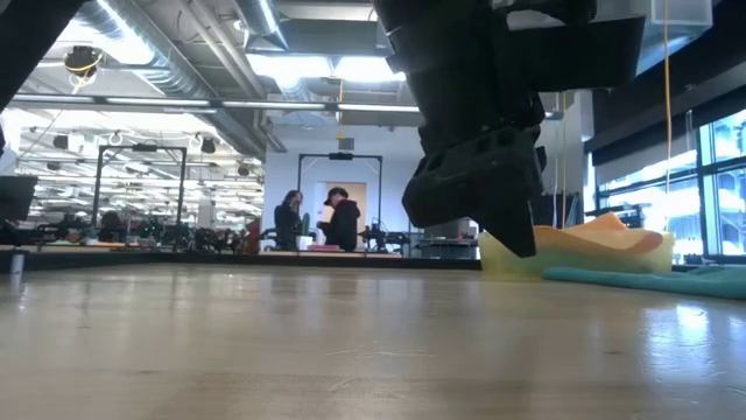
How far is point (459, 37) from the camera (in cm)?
18.5
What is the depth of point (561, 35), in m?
0.17
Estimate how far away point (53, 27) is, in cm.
33.7
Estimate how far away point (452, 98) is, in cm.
19.8
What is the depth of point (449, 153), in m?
0.15
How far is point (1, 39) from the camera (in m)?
0.32
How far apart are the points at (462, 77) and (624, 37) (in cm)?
7.1
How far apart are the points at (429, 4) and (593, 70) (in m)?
0.08
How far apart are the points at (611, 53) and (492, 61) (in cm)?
5.2
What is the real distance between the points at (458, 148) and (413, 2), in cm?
8.3
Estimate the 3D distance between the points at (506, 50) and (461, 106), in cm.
3.3
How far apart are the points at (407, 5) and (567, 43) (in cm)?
7.7
